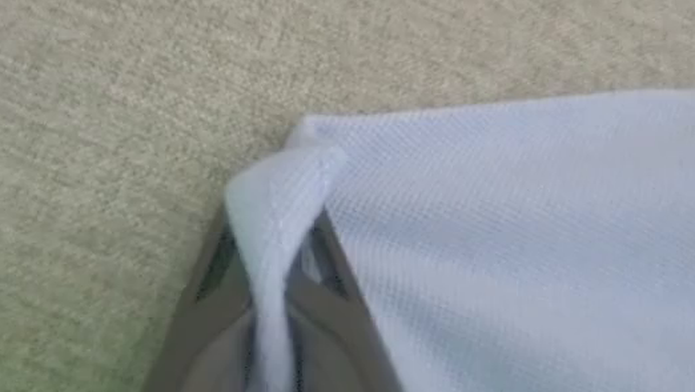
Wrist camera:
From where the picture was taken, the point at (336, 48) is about 11cm away.
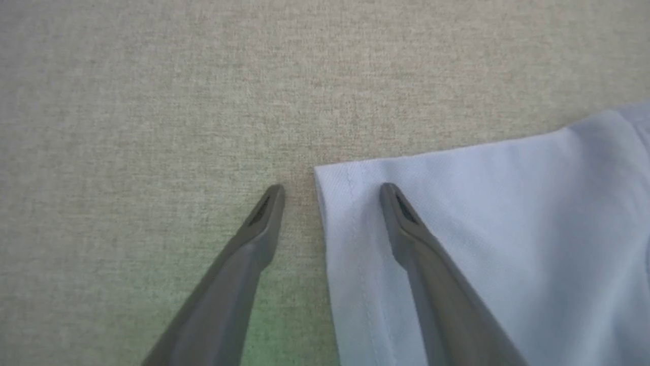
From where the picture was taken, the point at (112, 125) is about 10cm away.
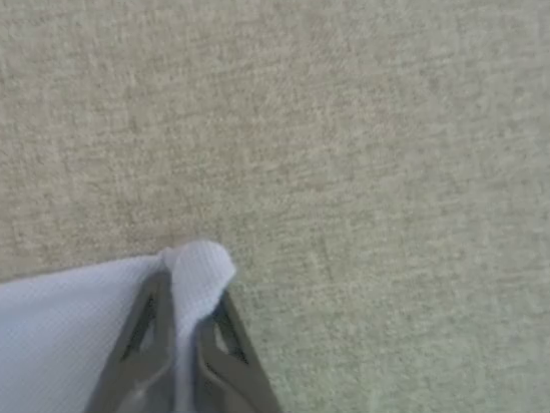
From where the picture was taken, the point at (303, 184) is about 11cm away.
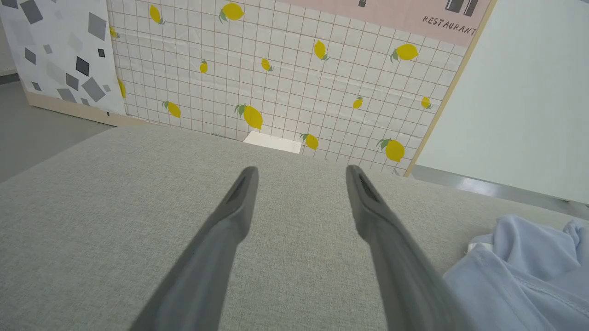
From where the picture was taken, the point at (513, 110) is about 95cm away.
